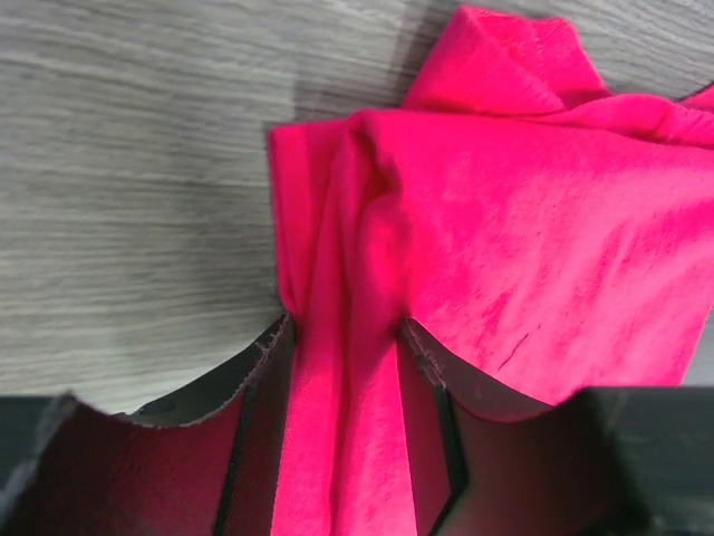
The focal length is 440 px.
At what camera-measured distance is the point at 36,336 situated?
0.116 metres

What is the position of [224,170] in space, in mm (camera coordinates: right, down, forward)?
(-37, -28, 120)

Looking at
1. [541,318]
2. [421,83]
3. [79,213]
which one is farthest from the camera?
[541,318]

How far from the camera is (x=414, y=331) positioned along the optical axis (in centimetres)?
12.5

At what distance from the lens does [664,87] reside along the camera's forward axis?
19.0 centimetres

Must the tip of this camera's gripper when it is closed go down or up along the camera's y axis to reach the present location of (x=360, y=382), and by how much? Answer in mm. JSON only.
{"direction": "down", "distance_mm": 19}

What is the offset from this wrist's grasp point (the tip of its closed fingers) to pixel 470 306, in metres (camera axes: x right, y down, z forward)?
(0.043, -0.006, 0.004)

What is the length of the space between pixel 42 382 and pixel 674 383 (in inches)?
12.07

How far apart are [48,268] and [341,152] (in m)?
0.082

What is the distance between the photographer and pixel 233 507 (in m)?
0.068

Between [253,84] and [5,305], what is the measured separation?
8.5 centimetres

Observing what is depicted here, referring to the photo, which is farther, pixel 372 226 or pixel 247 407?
pixel 372 226

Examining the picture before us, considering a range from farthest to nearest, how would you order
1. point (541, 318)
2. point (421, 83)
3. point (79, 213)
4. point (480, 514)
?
point (541, 318), point (421, 83), point (79, 213), point (480, 514)

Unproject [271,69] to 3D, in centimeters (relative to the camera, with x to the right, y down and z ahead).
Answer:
(-2.3, -5.3, 11.5)

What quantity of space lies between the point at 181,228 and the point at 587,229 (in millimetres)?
144

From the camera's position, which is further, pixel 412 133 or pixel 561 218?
pixel 561 218

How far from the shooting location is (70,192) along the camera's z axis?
106 millimetres

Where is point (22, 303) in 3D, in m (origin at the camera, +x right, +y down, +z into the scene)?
(-0.086, 0.008, 0.111)

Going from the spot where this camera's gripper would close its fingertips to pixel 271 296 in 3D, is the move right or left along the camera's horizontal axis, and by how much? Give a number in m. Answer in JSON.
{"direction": "left", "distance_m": 0.025}

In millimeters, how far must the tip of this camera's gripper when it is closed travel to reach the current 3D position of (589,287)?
108

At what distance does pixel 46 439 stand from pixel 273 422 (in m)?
0.072

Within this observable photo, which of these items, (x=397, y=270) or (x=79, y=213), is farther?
(x=397, y=270)

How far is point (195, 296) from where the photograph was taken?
0.132 m

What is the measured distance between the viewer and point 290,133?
122mm

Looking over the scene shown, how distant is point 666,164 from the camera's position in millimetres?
171

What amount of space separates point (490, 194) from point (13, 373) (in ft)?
0.478

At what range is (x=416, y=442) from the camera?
0.326ft
